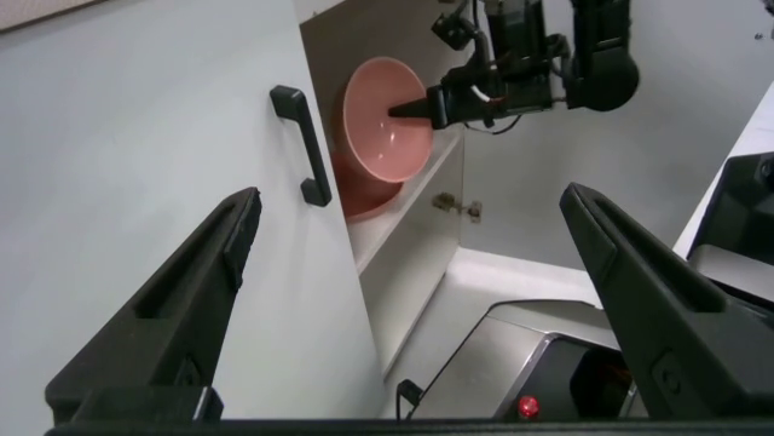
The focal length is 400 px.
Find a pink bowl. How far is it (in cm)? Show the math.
Pixel: (385, 144)
Endpoints: (378, 179), (397, 60)
Span in the image = sqrt((397 - 378)^2 + (179 - 60)^2) = 121 px
Real span: about 14.7 cm
Distance = focal length * real span / span in the image = 400 * 14.7 / 121 = 48.6 cm
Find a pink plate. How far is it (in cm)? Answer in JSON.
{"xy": [369, 195], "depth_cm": 54.2}
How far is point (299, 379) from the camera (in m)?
0.39
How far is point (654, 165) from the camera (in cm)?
60.4
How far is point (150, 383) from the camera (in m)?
0.07
